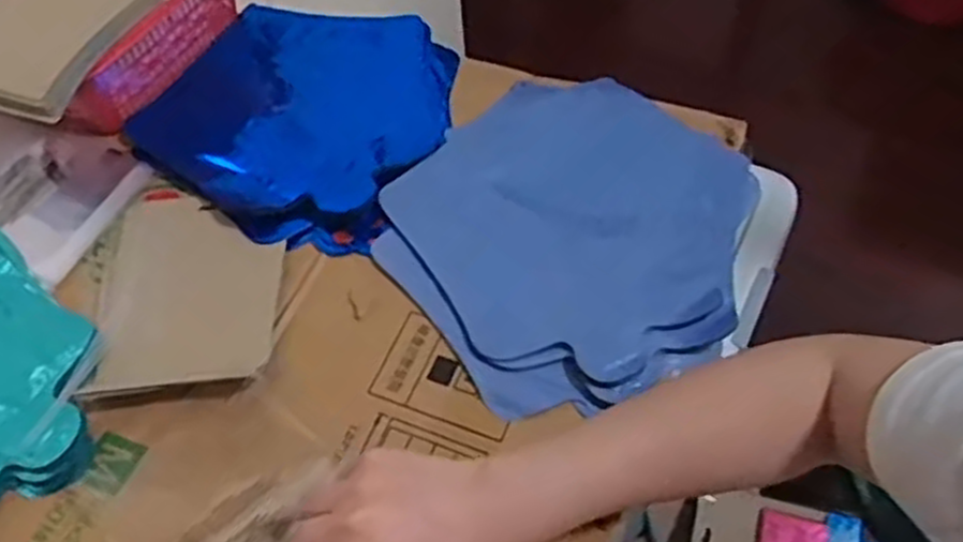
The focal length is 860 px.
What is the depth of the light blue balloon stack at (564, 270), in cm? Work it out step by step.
Edges: (370, 248), (736, 248)
Actual span ≈ 25.4 cm
Apparent span = 736 − 370 = 366 px
Distance from the camera = focal length × actual span ÷ apparent span = 860 × 25.4 ÷ 366 = 59.7 cm
